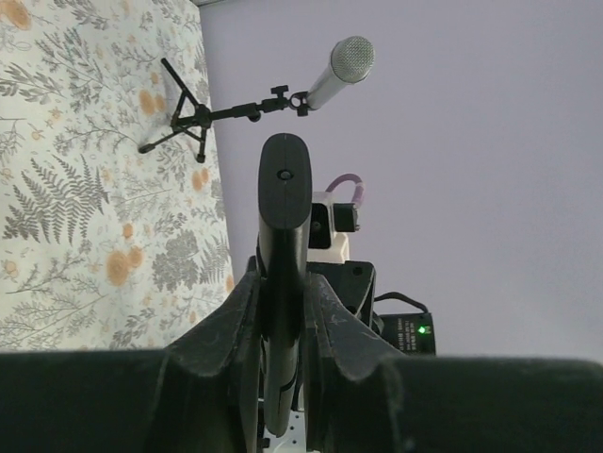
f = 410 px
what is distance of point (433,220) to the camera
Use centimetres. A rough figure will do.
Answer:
~81 cm
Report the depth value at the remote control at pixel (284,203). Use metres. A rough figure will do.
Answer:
~0.10 m
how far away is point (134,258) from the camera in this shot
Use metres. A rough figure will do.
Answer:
~0.56 m
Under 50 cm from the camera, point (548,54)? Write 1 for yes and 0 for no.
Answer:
0
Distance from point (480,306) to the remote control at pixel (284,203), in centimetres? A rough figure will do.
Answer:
~81 cm
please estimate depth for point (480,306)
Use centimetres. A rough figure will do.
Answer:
~81 cm
